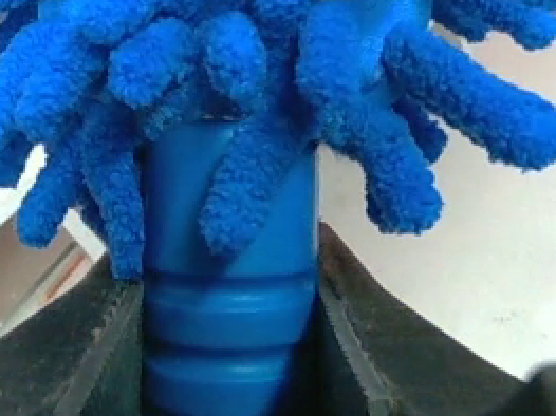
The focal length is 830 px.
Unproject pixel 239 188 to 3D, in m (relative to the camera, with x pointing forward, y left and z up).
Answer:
(0.102, 0.005, 0.002)

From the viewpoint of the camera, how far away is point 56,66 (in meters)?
0.100

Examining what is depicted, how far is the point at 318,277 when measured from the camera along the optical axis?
118mm

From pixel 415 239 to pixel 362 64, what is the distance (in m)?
0.555

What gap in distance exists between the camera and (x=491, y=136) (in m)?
0.100

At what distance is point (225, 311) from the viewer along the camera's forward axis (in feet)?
0.353

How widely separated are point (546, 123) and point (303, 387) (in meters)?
0.046

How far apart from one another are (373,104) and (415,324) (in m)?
0.027

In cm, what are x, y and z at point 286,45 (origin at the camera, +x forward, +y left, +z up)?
(10.0, -0.1, 2.0)

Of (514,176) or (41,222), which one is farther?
(514,176)

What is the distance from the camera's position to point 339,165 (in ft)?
2.329

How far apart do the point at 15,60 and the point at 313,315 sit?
52 mm

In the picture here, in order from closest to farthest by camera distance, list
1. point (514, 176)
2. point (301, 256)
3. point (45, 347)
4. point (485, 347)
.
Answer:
point (45, 347)
point (301, 256)
point (485, 347)
point (514, 176)

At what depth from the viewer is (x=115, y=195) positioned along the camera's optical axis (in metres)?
0.109

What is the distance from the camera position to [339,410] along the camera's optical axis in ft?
0.308

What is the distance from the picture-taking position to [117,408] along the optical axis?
91 millimetres

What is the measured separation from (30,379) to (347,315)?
0.039 m

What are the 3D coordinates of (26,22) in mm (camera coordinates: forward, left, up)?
(109, 34, 25)

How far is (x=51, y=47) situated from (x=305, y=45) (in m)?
0.032

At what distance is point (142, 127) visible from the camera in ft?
0.346

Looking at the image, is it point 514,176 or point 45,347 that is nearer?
point 45,347

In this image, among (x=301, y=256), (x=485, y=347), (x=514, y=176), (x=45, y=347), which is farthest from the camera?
(x=514, y=176)

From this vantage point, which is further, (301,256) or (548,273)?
(548,273)
